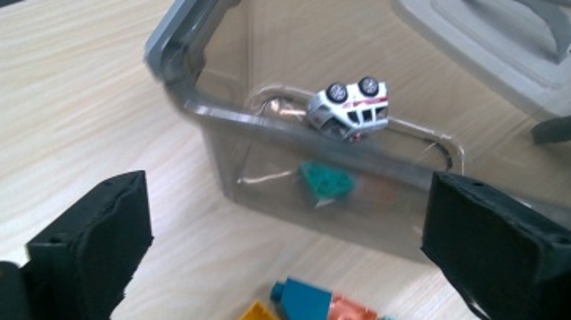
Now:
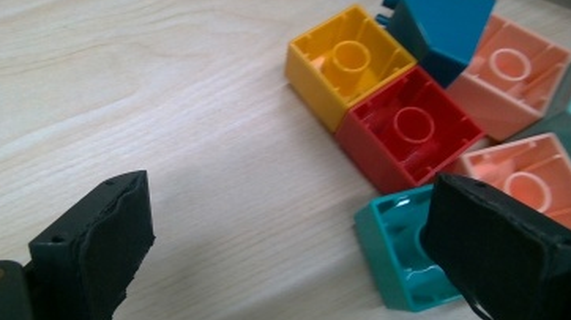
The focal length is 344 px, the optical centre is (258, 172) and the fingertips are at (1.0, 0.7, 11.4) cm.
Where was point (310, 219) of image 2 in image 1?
out of view
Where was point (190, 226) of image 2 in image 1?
out of view
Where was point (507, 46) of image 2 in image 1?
[344, 313]
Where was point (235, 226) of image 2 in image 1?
out of view
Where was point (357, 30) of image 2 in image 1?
[259, 318]
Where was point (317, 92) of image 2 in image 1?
out of view
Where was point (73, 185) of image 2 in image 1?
out of view
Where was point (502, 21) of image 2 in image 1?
[340, 295]
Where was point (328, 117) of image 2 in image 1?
out of view
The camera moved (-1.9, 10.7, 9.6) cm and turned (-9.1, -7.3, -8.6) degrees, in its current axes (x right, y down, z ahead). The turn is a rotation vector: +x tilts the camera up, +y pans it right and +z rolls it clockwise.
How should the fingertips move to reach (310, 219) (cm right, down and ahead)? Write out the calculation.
Same point in image 1: out of view, so can't triangulate
Depth: about 12.1 cm
Right of the camera = (x - centre x) * depth / focal length = (310 - 258) * 12.1 / 344 = 1.8 cm
Down from the camera = (y - centre y) * depth / focal length = (219 - 172) * 12.1 / 344 = 1.7 cm
Offset = (right, down, depth) - fingertips = (1.8, 1.7, 12.1) - (1.0, 0.7, 11.4) = (0.8, 1.0, 0.7) cm
Between the fingers? maybe
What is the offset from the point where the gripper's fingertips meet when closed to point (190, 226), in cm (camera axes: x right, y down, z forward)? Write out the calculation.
Same point in image 1: out of view, so can't triangulate
Depth: about 11.9 cm
Right of the camera = (x - centre x) * depth / focal length = (190 - 258) * 11.9 / 344 = -2.4 cm
Down from the camera = (y - centre y) * depth / focal length = (226 - 172) * 11.9 / 344 = 1.9 cm
Offset = (right, down, depth) - fingertips = (-2.4, 1.9, 11.9) - (1.0, 0.7, 11.4) = (-3.4, 1.2, 0.5) cm
Between the fingers? maybe
